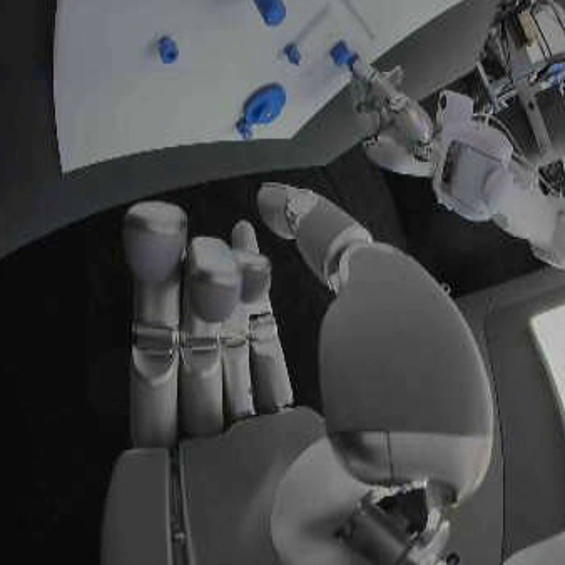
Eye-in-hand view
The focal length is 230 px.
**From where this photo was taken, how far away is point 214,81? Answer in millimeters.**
186 millimeters

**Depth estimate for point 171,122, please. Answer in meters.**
0.20 meters

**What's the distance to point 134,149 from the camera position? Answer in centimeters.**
20 centimeters

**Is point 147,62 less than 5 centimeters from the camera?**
no

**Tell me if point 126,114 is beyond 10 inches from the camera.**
no

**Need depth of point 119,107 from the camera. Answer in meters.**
0.14 meters

